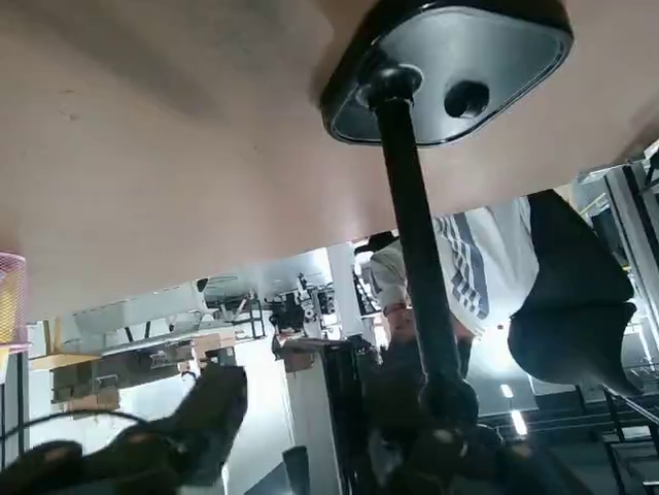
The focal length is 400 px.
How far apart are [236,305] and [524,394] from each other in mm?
4484

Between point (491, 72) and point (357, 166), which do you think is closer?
point (491, 72)

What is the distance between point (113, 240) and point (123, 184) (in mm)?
147

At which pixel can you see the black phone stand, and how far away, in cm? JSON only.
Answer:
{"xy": [416, 228], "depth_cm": 20.7}

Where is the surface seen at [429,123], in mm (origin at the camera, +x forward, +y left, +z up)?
(271, -66, 88)

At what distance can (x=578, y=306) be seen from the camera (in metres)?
0.838

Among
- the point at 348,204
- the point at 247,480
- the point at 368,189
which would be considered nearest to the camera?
the point at 368,189

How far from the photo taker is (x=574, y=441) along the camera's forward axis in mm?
5689

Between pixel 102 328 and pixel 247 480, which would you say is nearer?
pixel 102 328

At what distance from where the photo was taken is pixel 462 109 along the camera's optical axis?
24.4 cm

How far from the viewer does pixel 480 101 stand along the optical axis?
0.801 ft

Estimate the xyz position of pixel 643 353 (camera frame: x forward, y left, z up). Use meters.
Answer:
(4.387, -3.449, -1.126)

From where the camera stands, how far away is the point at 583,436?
562.1cm

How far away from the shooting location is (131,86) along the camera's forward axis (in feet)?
0.672

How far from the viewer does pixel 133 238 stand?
17.24 inches

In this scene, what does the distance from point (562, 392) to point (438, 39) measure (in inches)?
270.80

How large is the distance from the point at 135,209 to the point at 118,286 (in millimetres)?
338

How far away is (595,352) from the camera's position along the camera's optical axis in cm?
80.3
